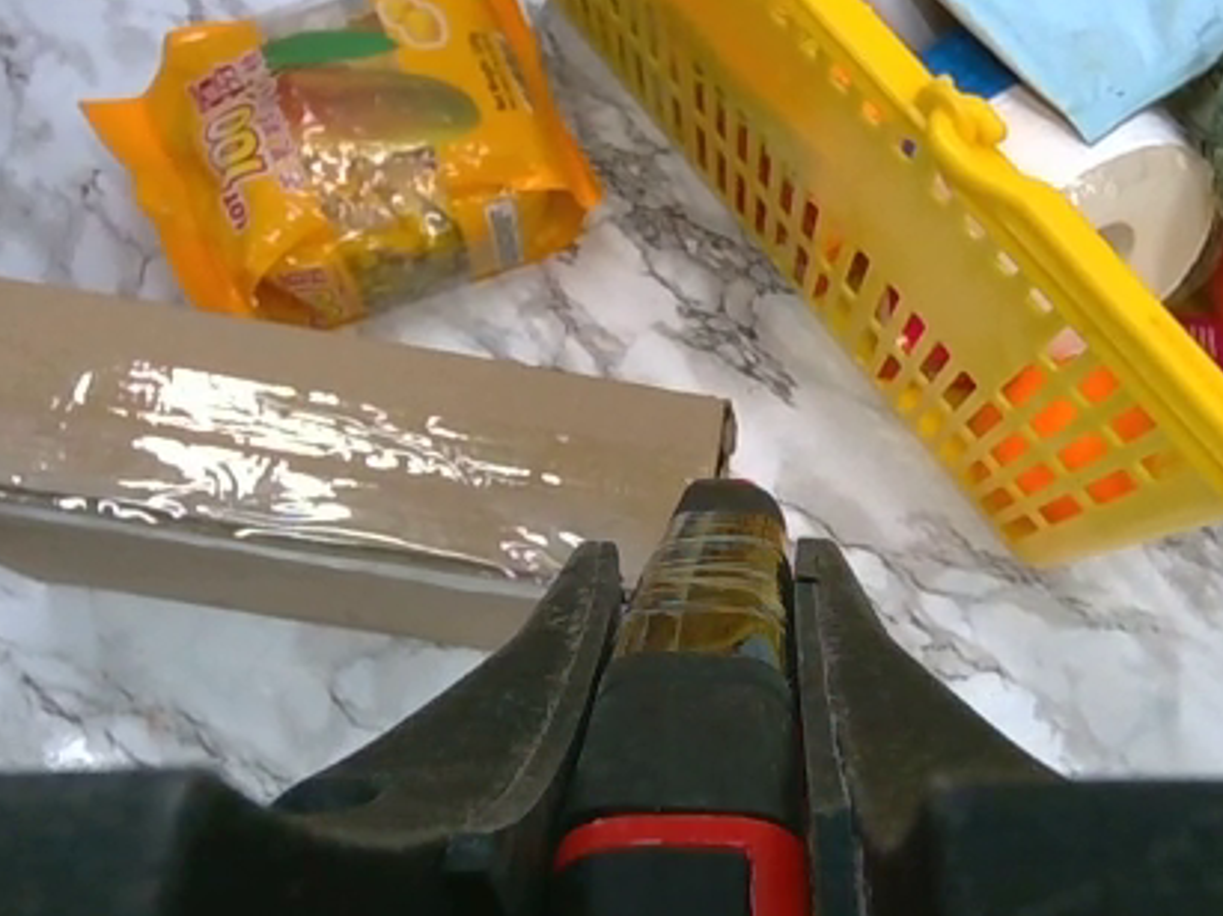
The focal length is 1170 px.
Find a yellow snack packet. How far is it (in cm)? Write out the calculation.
Position in the image: (349, 156)
Edge pixels: (149, 213), (545, 84)
Span in pixels = √((545 - 149)² + (213 - 84)²) = 416 px
True span ≈ 17.5 cm
Depth = focal length · true span / span in pixels = 1170 · 17.5 / 416 = 49.2 cm
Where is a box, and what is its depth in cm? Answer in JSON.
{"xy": [84, 438], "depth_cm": 30.8}
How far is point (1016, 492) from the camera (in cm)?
46.3
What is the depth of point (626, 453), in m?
0.327
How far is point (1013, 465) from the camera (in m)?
0.448
